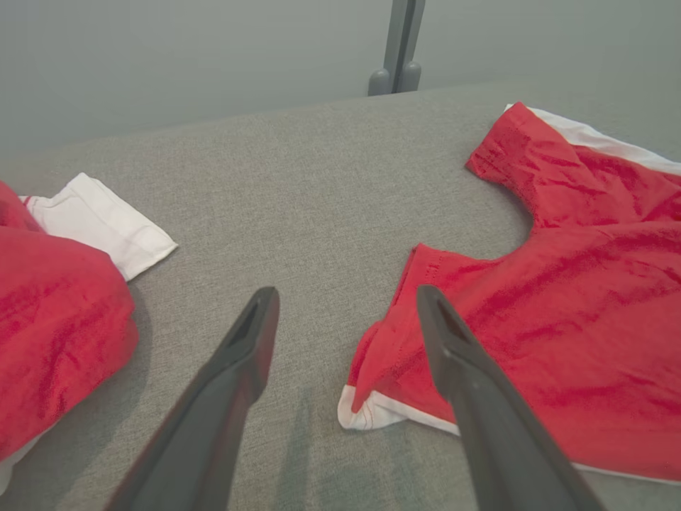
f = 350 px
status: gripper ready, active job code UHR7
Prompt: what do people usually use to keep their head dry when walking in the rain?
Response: an umbrella

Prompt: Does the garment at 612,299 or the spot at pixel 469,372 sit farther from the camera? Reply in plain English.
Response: In this photo, of the garment at 612,299 and the spot at pixel 469,372, the more distant one is the garment at 612,299.

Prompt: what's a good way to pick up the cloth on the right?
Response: pinch an edge and lift gently

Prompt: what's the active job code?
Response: UHR7

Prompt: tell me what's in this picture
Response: two gripper fingers reach over a grey surface with crumpled red and white fabric lying on the left and right.

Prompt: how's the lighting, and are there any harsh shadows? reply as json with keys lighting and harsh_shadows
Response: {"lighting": "soft and even", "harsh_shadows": false}

